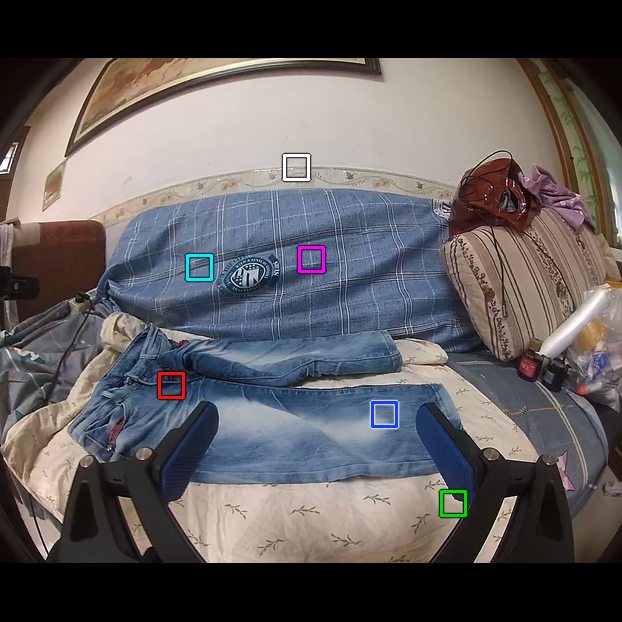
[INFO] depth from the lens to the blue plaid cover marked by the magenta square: 578 millimetres
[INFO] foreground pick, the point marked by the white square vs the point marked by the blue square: The point marked by the blue square
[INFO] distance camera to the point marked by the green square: 168 millimetres
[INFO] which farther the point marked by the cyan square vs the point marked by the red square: The point marked by the cyan square
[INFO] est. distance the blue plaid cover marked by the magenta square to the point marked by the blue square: 417 millimetres
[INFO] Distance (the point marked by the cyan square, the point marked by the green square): 704 millimetres
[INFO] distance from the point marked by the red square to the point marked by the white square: 849 millimetres
